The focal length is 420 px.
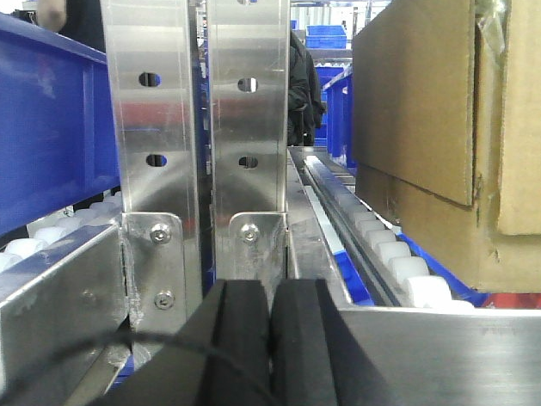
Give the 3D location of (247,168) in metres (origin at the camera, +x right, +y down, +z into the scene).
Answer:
(-0.015, -0.023, 0.273)

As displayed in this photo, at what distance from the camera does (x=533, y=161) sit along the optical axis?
0.22 m

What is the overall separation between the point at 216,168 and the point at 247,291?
0.546 feet

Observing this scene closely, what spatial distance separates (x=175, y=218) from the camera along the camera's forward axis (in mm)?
272

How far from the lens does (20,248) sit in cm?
33.0

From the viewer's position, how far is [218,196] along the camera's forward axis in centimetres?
26.8

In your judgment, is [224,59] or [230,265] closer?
[224,59]

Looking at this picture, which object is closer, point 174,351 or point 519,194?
point 174,351

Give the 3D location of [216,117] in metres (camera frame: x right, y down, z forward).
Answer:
(-0.033, -0.053, 0.260)

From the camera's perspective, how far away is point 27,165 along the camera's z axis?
1.256ft

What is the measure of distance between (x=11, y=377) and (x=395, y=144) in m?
0.33

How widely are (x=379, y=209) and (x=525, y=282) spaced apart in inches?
8.16

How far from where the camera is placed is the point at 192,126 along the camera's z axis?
26.1 cm

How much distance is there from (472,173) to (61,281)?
22.7 centimetres

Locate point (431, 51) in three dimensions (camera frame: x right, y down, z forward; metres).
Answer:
(0.109, -0.103, 0.288)

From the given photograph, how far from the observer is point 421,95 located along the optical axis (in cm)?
31.0

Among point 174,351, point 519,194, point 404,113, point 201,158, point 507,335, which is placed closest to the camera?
point 174,351

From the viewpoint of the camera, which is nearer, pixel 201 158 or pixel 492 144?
pixel 492 144

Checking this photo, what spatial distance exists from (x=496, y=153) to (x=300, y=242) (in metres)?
0.12

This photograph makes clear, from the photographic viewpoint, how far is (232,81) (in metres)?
0.26

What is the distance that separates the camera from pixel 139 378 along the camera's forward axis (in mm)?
70

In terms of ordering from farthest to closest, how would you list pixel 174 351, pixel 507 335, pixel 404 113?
pixel 404 113
pixel 507 335
pixel 174 351

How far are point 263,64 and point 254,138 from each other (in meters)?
0.04
